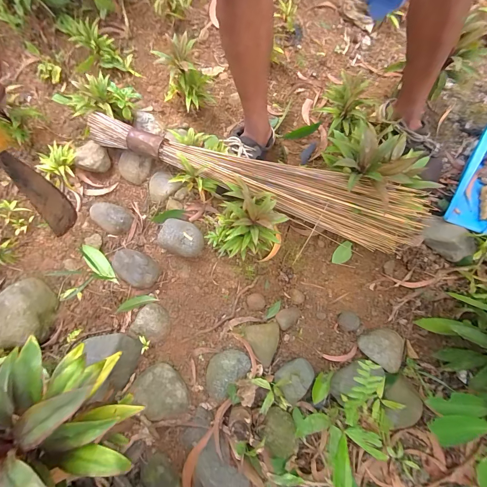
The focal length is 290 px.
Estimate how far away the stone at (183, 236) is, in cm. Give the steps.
Edge pixels: (159, 230), (204, 247)
Real span ≈ 11.0 cm
Span in the image = √((204 − 159)² + (247 − 230)²) = 48 px
Distance from the camera = focal length × real span / span in the image = 290 × 11.0 / 48 = 66.5 cm
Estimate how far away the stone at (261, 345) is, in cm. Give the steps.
Edge pixels: (265, 323), (265, 368)
Real span ≈ 9.8 cm
Span in the image = 368 − 323 = 45 px
Distance from the camera = focal length × real span / span in the image = 290 × 9.8 / 45 = 63.2 cm
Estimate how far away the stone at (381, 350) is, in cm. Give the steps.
Edge pixels: (359, 336), (401, 366)
Real span ≈ 11.1 cm
Span in the image = √((401 − 359)² + (366 − 336)²) = 52 px
Distance from the camera = focal length × real span / span in the image = 290 × 11.1 / 52 = 61.9 cm
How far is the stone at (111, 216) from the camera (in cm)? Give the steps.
Edge pixels: (89, 210), (131, 225)
Real span ≈ 10.8 cm
Span in the image = √((131 − 89)² + (225 − 210)²) = 45 px
Distance from the camera = focal length × real span / span in the image = 290 × 10.8 / 45 = 69.6 cm
